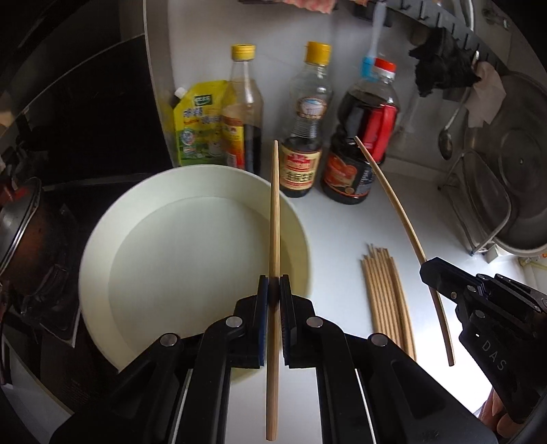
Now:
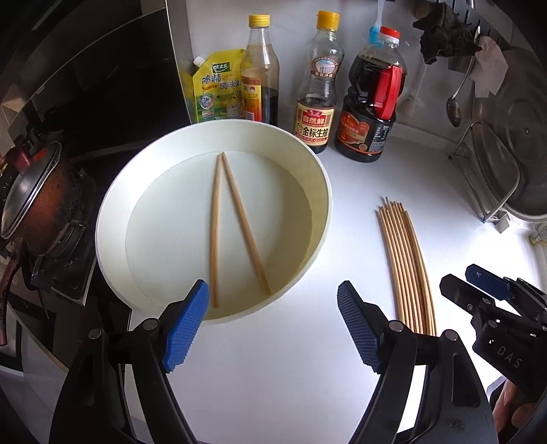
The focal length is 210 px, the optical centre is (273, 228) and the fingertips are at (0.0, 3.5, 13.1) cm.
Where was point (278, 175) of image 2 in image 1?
[258, 224]
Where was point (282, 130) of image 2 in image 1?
[263, 180]
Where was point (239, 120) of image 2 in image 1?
[219, 166]
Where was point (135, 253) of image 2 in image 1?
[118, 302]
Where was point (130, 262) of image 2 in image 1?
[115, 313]
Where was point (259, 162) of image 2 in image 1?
[240, 210]
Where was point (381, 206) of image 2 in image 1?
[366, 255]
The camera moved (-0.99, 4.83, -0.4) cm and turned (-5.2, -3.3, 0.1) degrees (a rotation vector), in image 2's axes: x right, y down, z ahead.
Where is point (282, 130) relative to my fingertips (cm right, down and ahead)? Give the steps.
In image 1: (263, 180)
Lens distortion: too large to triangulate
Depth by eye ~ 27.1 cm
Right of the camera ~ 1.3 cm
Down from the camera ~ -13.7 cm
Offset = (right, down, depth) - fingertips = (1.3, -13.7, 27.1) - (0.0, 3.5, 13.1) = (1.3, -17.2, 14.0) cm
Between the fingers? no
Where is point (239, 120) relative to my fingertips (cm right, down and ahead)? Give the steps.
In image 1: (219, 166)
Lens distortion: too large to triangulate
Depth by eye ~ 28.7 cm
Right of the camera ~ -5.2 cm
Down from the camera ~ -16.5 cm
Offset = (right, down, depth) - fingertips = (-5.2, -16.5, 28.7) - (0.0, 3.5, 13.1) = (-5.2, -20.0, 15.6) cm
Between the fingers? no
